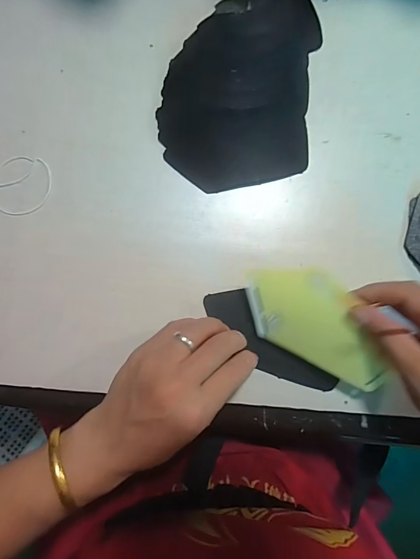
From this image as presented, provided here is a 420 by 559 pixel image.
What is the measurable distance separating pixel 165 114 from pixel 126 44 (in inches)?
3.33

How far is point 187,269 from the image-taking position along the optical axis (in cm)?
31.6

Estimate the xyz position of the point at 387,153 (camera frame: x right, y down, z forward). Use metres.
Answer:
(0.170, -0.122, 0.321)

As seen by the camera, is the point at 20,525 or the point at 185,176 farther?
the point at 185,176

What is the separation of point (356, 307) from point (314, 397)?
3.92 inches

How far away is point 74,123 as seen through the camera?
0.33 m

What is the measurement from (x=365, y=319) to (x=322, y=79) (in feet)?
0.78

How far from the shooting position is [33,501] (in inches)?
10.03

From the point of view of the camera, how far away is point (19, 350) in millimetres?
311

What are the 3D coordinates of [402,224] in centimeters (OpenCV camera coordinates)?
(17.9, -5.2, 31.3)

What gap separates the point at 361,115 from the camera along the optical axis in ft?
1.06

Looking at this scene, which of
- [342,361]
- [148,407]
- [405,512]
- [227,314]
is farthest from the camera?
[405,512]

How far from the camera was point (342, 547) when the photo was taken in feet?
0.67

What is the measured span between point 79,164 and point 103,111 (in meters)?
0.06

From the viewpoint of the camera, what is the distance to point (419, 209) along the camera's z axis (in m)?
0.31

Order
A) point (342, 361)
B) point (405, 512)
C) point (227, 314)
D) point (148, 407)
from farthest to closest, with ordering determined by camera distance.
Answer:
point (405, 512), point (227, 314), point (342, 361), point (148, 407)

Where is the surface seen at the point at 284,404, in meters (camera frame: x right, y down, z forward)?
(0.066, 0.110, 0.306)

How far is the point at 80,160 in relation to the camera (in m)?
0.32

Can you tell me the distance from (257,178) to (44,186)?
20.1 cm

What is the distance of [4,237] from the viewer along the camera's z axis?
31.8 cm

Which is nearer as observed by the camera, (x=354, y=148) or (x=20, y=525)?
(x=20, y=525)

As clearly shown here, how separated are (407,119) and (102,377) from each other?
0.37 meters
